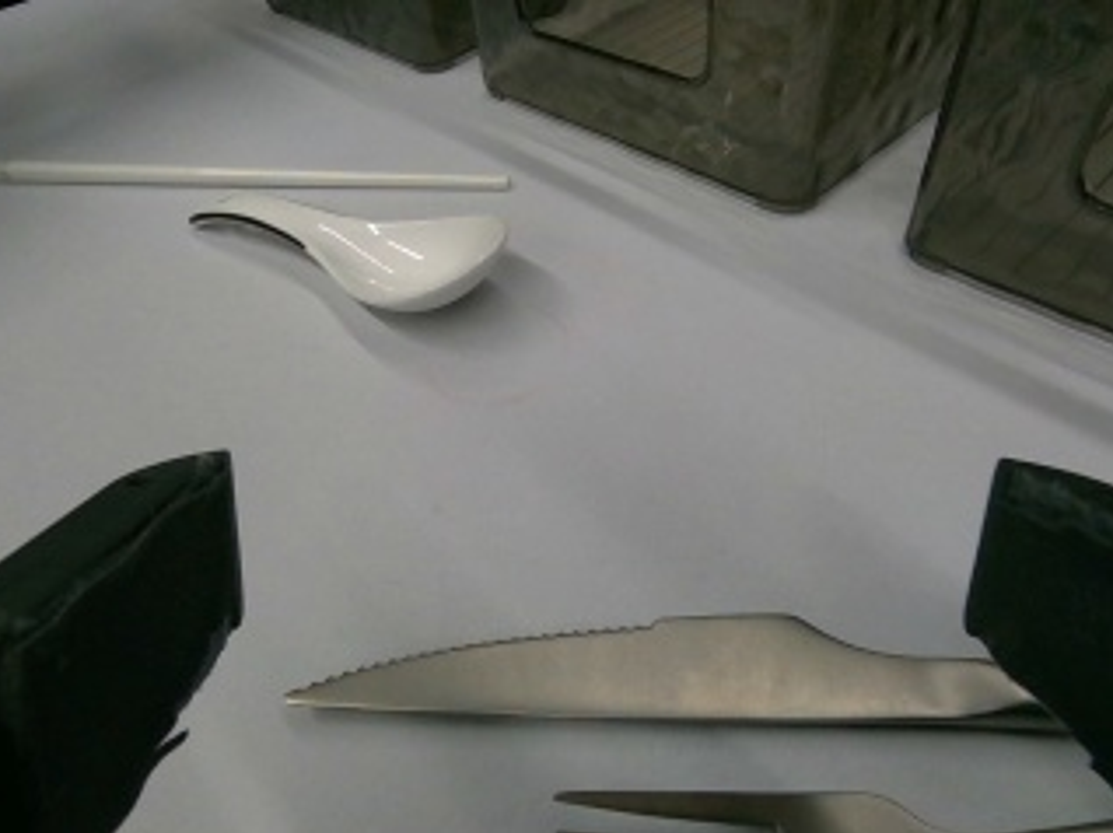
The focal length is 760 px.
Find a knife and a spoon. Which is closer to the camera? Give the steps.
Knife: pixel (719, 670), depth ≈ 14.0 cm
Spoon: pixel (407, 267), depth ≈ 21.3 cm
Depths: 14.0 < 21.3
Answer: knife
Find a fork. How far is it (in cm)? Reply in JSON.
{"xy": [708, 806], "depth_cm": 12.5}
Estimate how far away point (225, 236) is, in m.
0.264
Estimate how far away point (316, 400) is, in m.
0.203
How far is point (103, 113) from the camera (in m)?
0.346
